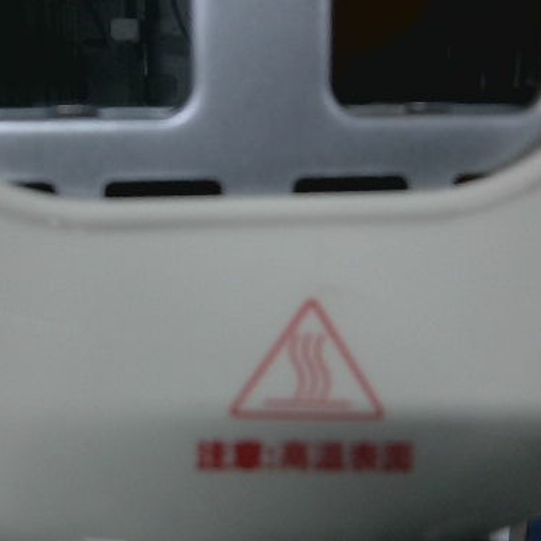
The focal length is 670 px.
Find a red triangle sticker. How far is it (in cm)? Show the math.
Pixel: (308, 379)
Endpoints: (306, 302), (306, 419)
Size in the image = 419 - 302 = 117 px
Actual size ≈ 1.4 cm
Depth = focal length × actual size / size in the image = 670 × 1.4 / 117 = 8.0 cm
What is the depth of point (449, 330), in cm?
7.9
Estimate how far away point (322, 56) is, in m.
0.078
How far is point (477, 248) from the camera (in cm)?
7.9
